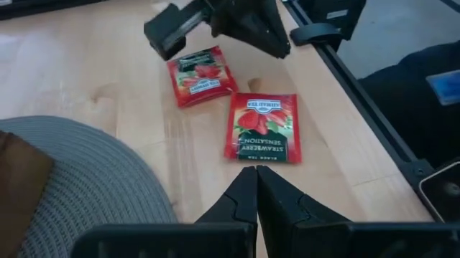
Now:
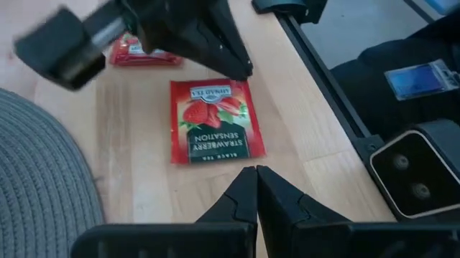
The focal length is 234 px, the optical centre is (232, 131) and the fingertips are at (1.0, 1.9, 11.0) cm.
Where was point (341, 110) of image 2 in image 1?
[383, 133]
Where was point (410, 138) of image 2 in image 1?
[459, 168]
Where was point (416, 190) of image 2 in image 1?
out of view
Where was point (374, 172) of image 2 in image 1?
[425, 198]
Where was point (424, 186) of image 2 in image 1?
out of view
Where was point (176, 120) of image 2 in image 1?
[232, 124]
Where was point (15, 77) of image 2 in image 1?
[100, 116]
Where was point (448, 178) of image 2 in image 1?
out of view
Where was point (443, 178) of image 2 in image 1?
out of view
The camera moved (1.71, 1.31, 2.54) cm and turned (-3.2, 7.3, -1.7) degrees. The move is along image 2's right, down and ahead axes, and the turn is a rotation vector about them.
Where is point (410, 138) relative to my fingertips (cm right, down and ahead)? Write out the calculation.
Same point in image 1: (459, 168)
Lens distortion: small
With the camera's turn undone = (459, 168) rotated by (3.2, -7.3, 1.7) degrees = (405, 157)
Disparity in y = 157 - 138 = 19 px
Pixels from centre = 157 - 131 = 26 px
Depth = (focal length * move down - pixels from centre * move ahead) / disparity = (234 * 1.31 - 26 * 2.54) / 19 = (306.54 - 66.04) / 19 = 240.5 / 19 = 12.7 cm
Right of the camera = (x - centre x) * depth / focal length = (410 - 232) * 12.7 / 234 = 9.7 cm
Down from the camera = (y - centre y) * depth / focal length = (138 - 131) * 12.7 / 234 = 0.4 cm
Offset = (right, down, depth) - fingertips = (9.7, 0.4, 12.7) - (1.0, 1.9, 11.0) = (8.7, -1.5, 1.7) cm
Would the fingertips close on that exact spot? no
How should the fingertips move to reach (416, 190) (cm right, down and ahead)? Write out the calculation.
Same point in image 1: out of view, so can't triangulate
Depth by eye ≈ 13.0 cm
Right of the camera ≈ 10.4 cm
Down from the camera ≈ 3.4 cm
Offset = (right, down, depth) - fingertips = (10.4, 3.4, 13.0) - (1.0, 1.9, 11.0) = (9.4, 1.5, 2.0) cm
Would the fingertips close on that exact spot? no
